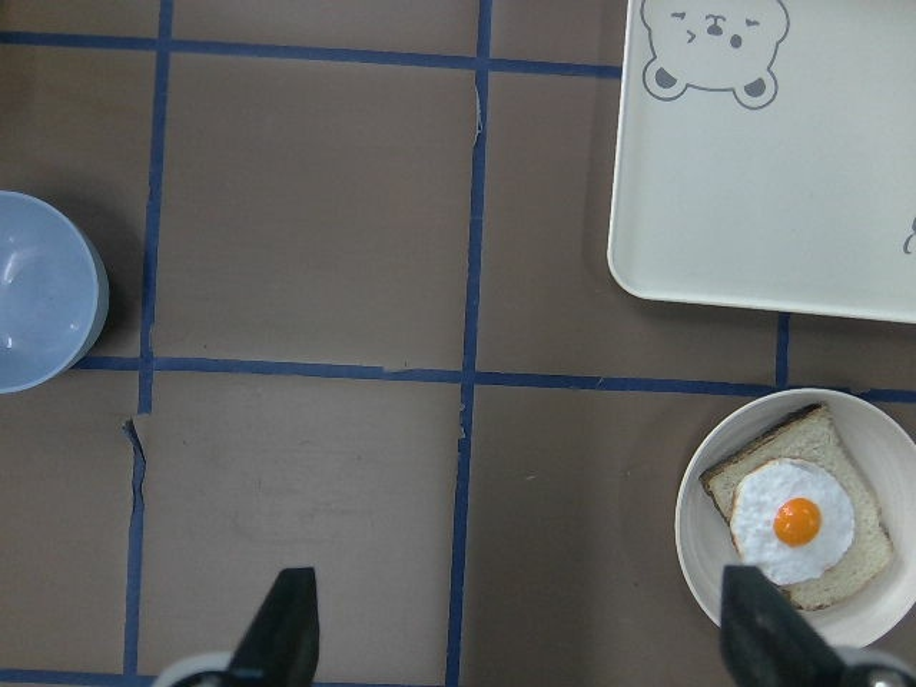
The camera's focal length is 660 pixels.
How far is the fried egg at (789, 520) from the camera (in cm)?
49.4
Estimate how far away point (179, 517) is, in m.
0.492
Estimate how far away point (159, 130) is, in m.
0.495
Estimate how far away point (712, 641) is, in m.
0.505
